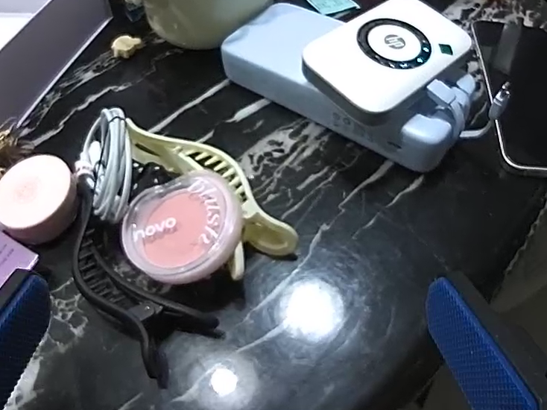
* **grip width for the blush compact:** 6cm.
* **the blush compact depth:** 20cm.
